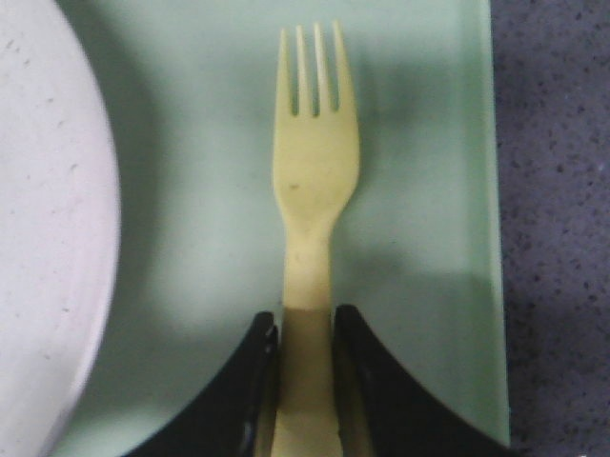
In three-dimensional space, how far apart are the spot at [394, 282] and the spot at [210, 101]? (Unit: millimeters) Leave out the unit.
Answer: 79
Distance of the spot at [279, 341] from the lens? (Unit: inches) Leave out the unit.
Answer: 4.4
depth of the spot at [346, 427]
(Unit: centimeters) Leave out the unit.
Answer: 9.7
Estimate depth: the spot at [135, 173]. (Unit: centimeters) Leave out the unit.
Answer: 14.2
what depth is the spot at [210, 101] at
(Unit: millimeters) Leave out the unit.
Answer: 145
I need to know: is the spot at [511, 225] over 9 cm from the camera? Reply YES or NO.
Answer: YES
